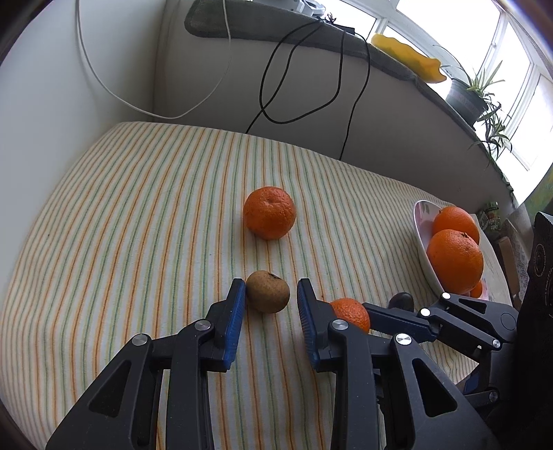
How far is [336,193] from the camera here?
8.74 inches

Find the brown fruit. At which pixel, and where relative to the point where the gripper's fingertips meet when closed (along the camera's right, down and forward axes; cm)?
[268,291], offset (-0.2, -0.2, -2.1)

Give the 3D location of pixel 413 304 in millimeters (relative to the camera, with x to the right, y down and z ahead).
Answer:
(115, 61, 138)

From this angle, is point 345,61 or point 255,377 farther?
point 345,61

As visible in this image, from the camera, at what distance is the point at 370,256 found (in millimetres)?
182

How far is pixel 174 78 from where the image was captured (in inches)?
10.81

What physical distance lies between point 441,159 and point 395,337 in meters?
0.593

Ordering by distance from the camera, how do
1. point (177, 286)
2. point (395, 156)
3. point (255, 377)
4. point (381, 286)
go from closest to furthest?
point (255, 377) → point (177, 286) → point (381, 286) → point (395, 156)

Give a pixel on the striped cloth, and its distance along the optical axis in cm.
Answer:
(138,208), 14.2 cm

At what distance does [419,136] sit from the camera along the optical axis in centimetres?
37.4

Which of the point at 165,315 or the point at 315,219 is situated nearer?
the point at 165,315

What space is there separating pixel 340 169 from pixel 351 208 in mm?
69

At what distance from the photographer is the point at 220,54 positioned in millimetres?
251

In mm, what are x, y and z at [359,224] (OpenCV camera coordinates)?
(89, -6, 204)

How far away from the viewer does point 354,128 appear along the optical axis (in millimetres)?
374

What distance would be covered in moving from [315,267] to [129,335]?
0.451 feet

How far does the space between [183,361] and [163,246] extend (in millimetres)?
92

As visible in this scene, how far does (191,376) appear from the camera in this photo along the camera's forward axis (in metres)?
0.052

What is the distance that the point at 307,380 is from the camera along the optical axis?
10.3cm
